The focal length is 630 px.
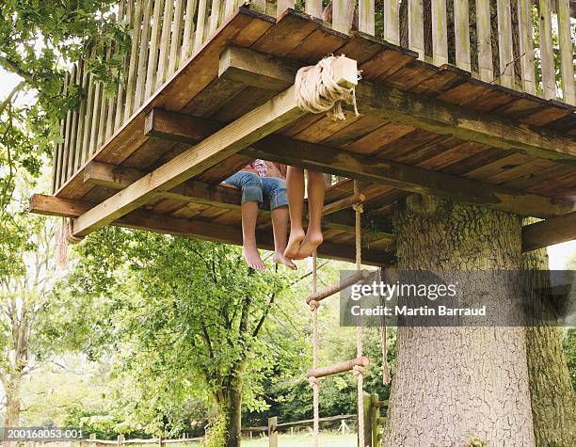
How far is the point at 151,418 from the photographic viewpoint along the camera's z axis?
34.4 feet

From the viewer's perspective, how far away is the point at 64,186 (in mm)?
3986

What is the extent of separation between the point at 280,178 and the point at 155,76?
131 cm

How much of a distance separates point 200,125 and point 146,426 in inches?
377

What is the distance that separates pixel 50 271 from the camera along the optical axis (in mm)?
16672

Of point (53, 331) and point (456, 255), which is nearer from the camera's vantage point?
point (456, 255)

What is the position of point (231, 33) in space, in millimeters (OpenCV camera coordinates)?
(-194, -649, 2164)

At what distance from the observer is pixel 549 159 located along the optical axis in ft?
9.91

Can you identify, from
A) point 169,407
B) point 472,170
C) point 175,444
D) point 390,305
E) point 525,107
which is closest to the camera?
point 525,107

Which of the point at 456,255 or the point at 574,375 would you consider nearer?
the point at 456,255

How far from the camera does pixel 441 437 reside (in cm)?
359

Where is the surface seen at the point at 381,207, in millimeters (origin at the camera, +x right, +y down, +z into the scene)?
(648, -111, 4387)

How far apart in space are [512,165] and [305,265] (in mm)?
14610

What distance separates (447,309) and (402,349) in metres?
0.41

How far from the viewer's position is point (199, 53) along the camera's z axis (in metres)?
2.33

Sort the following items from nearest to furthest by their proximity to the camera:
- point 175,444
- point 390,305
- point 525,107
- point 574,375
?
point 525,107
point 390,305
point 574,375
point 175,444

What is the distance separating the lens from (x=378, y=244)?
5023mm

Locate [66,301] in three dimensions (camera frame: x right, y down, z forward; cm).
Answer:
(-408, 144, 1167)

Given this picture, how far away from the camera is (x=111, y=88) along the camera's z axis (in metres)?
3.43

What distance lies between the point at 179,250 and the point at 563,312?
224 inches

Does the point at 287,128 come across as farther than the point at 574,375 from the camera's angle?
No

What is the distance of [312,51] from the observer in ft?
7.47

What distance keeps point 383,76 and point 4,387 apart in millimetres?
17036
